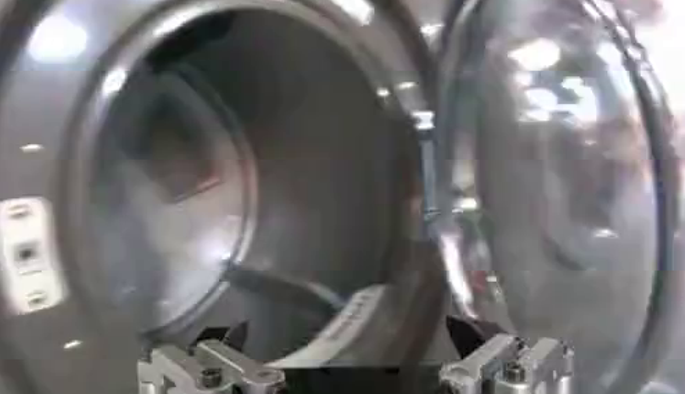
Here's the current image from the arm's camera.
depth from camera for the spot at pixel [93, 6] 348 millimeters
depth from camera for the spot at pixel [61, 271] 345 millimeters
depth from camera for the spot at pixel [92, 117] 359 millimeters
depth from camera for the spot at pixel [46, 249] 339 millimeters
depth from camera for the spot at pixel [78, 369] 343 millimeters
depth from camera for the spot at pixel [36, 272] 333 millimeters
